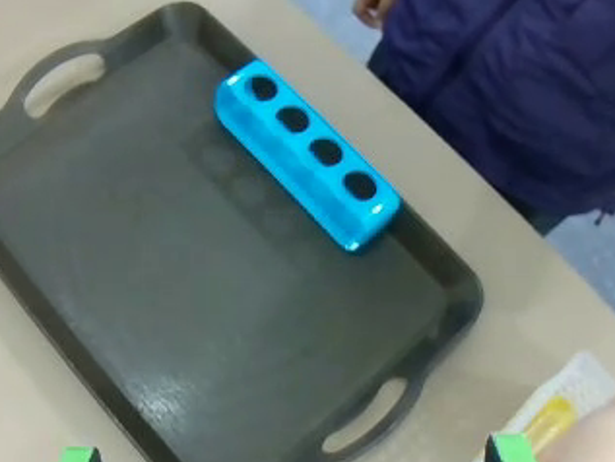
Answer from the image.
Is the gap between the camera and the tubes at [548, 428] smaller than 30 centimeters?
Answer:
no
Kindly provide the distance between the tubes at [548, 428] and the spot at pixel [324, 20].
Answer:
153.1 centimeters
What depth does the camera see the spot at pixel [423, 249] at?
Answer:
57.0 centimeters
